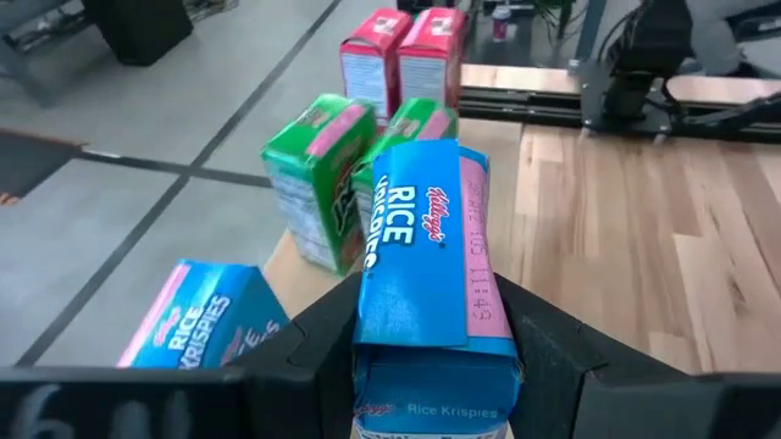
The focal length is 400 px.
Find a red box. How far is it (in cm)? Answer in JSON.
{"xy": [370, 46], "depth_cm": 31.3}
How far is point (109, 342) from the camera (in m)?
1.421
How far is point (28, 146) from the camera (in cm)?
233.3
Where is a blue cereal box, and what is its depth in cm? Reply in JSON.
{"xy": [215, 315], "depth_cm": 16.3}
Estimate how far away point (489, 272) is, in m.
0.087
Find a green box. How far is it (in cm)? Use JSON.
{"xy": [310, 154], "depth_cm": 23.3}
